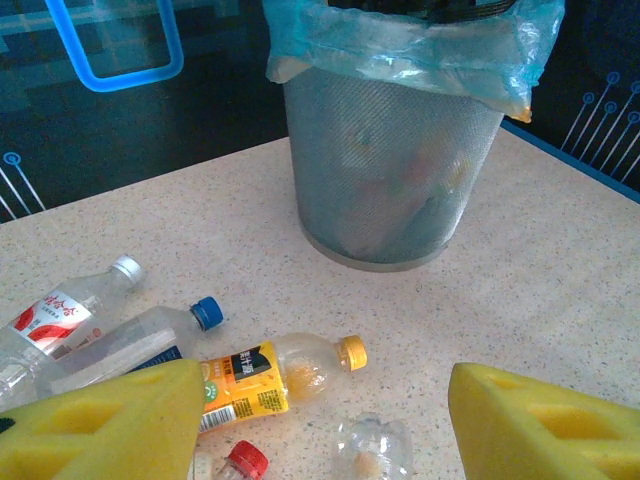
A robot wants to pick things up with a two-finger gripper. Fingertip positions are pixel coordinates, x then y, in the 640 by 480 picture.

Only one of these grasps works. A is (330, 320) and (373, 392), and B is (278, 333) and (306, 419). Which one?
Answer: B

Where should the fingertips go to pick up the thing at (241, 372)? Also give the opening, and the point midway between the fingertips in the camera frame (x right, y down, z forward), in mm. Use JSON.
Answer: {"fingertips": [[261, 341], [304, 418]], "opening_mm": 84, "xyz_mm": [-34, 122, 346]}

